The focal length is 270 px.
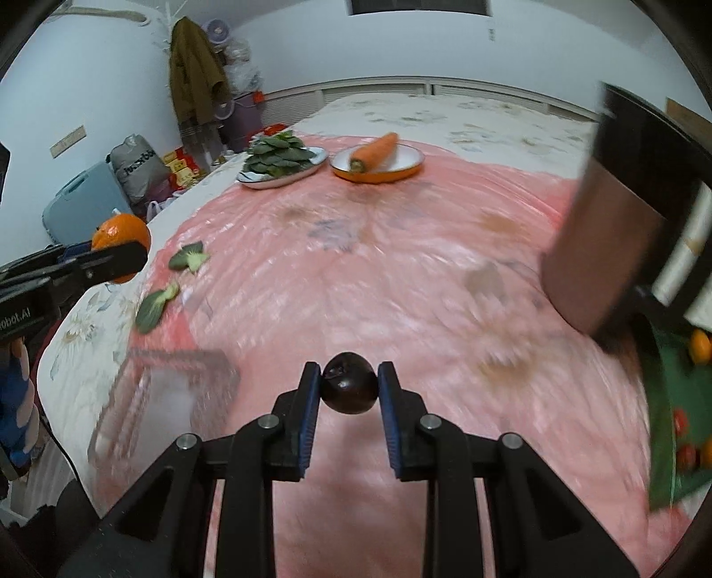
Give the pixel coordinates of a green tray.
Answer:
[681,378]

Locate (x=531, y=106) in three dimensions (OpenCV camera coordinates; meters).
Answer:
(1.212, -1.276, 1.167)

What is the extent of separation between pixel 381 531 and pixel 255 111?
242.6cm

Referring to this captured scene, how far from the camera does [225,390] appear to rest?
0.206 m

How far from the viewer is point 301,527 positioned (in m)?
0.123

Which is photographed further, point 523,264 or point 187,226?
point 187,226

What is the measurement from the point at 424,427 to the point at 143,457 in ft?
0.853

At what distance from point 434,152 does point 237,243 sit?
0.409 metres

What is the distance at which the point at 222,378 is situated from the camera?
0.683 ft

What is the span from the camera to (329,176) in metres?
0.453

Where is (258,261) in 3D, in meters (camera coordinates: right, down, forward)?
(-0.108, -0.044, 0.313)

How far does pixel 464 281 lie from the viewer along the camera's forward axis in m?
0.252

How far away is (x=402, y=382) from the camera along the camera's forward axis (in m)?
0.191

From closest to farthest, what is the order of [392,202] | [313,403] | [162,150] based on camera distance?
[313,403], [392,202], [162,150]

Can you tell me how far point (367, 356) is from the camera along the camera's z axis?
0.690ft

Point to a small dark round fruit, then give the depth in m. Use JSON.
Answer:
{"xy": [349, 389], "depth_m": 0.108}

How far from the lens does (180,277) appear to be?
0.319m

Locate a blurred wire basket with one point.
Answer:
[165, 400]

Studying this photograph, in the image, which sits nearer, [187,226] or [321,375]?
[321,375]

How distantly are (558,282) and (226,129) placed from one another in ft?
7.357
